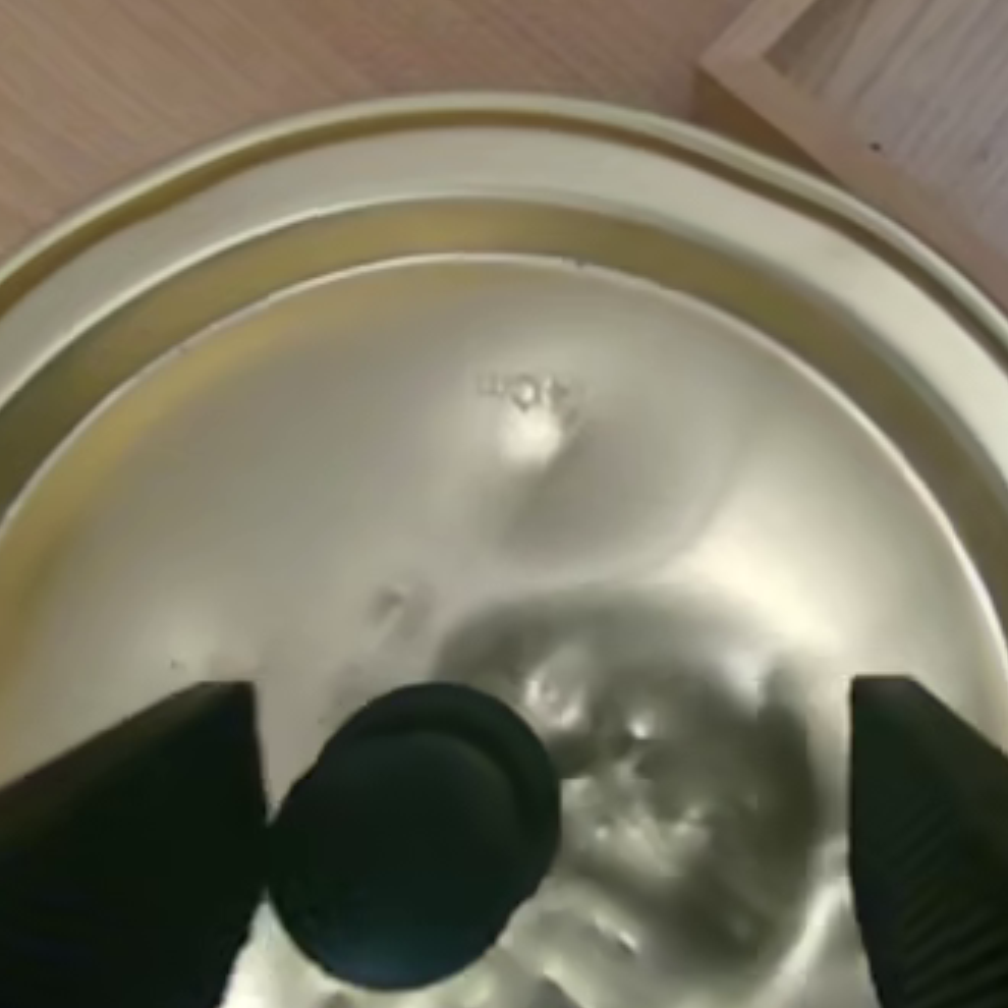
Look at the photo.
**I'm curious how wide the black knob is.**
2 cm.

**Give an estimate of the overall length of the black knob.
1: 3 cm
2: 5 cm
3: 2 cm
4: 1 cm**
1

